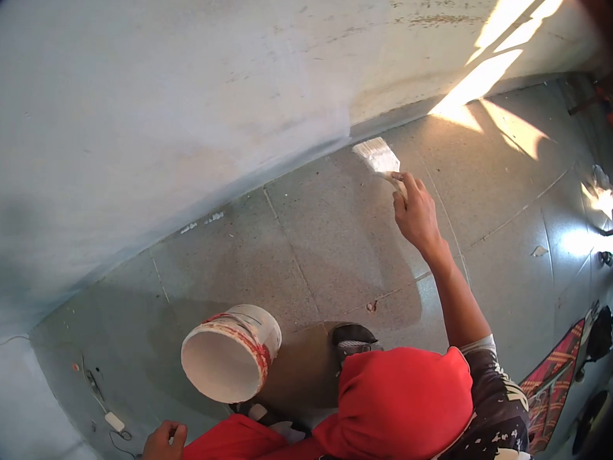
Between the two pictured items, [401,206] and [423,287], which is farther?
[423,287]

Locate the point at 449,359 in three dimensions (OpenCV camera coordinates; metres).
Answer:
(0.141, 0.123, 0.175)

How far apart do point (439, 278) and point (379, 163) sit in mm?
243

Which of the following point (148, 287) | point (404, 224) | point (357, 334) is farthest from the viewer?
point (148, 287)

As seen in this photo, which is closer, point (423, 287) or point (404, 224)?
point (404, 224)

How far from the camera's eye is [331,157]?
0.562 m

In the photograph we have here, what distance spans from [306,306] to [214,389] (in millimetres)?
291

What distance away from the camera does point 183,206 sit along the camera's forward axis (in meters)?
0.479

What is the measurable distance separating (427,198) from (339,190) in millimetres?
226

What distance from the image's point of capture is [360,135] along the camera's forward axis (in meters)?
0.541

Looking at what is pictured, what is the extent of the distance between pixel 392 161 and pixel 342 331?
0.389 metres

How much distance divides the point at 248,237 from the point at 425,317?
0.490 meters

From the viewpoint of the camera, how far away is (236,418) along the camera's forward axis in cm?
46.2

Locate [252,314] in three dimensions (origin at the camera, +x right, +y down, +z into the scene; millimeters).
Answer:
(-120, 191, 505)

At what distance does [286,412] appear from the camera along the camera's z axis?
0.509 m

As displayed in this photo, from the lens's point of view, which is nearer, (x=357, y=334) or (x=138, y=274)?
(x=357, y=334)

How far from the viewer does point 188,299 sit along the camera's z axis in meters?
0.582

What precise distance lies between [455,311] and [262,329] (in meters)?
0.380

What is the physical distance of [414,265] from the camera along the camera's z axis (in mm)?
529

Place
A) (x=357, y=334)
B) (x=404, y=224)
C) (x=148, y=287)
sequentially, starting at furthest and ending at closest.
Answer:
(x=148, y=287) → (x=357, y=334) → (x=404, y=224)

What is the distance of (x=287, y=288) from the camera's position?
56.3cm

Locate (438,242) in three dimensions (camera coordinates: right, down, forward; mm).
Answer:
(229, 21, 369)

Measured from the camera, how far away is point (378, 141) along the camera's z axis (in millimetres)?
464
